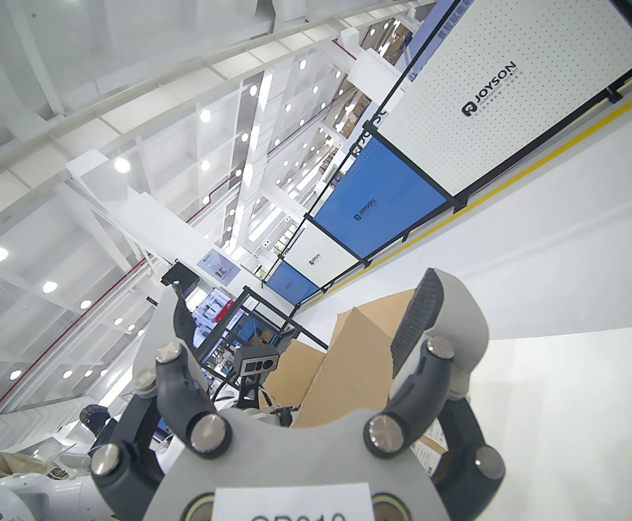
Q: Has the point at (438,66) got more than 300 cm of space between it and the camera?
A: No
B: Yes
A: A
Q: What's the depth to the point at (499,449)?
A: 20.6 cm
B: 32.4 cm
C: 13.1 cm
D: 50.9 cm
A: B
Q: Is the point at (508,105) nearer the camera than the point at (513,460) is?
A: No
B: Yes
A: A
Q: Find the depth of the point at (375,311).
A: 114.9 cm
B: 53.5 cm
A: B
